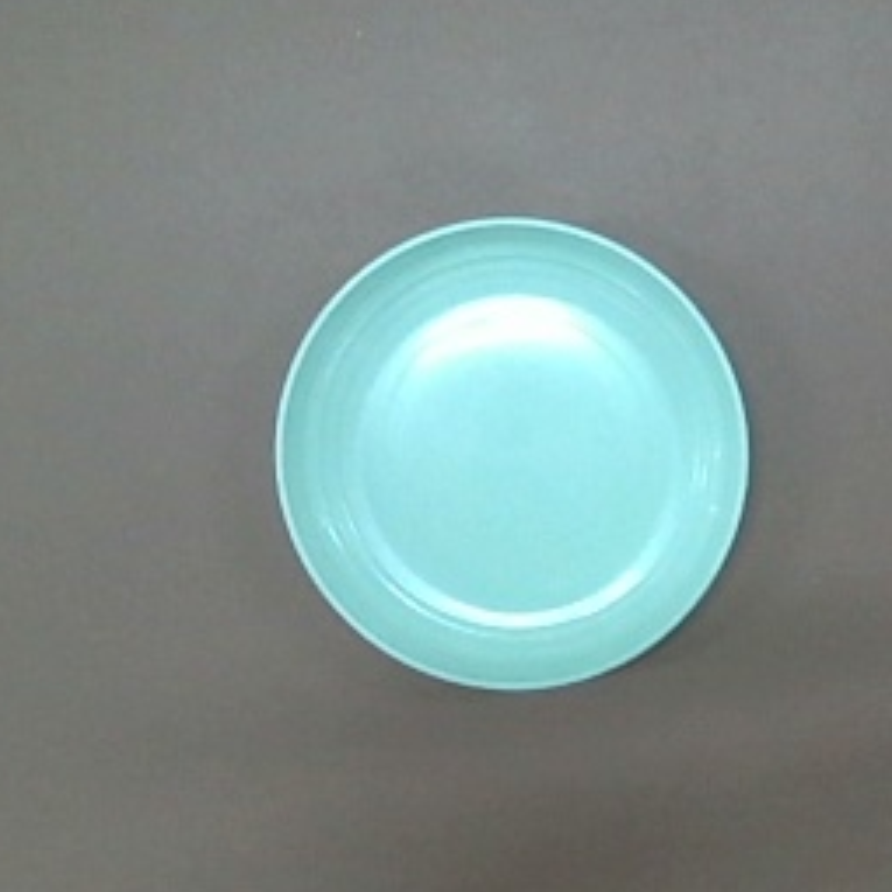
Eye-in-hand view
Q: Verify: width of the plate at (512, 435) > 300 mm?
A: Nope.
